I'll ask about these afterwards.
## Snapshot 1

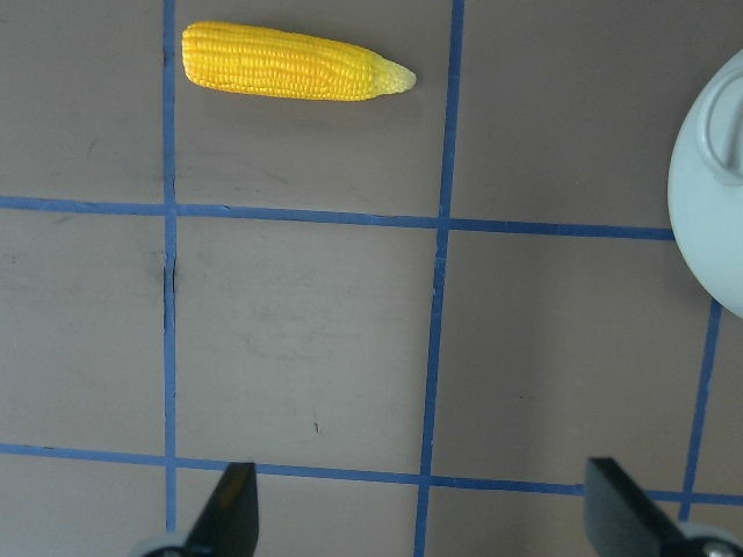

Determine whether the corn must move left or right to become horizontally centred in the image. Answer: right
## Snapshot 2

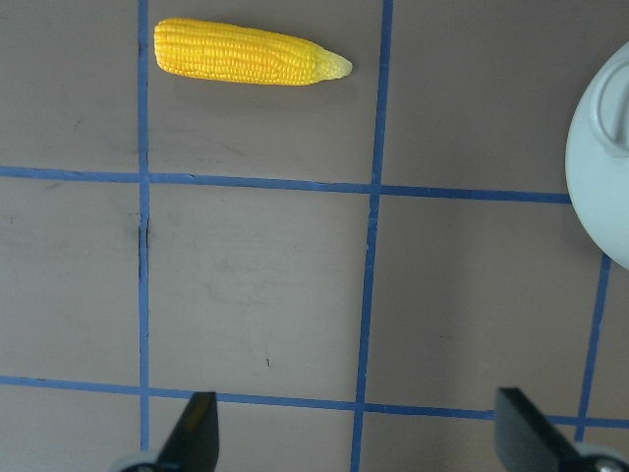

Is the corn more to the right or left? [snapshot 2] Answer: left
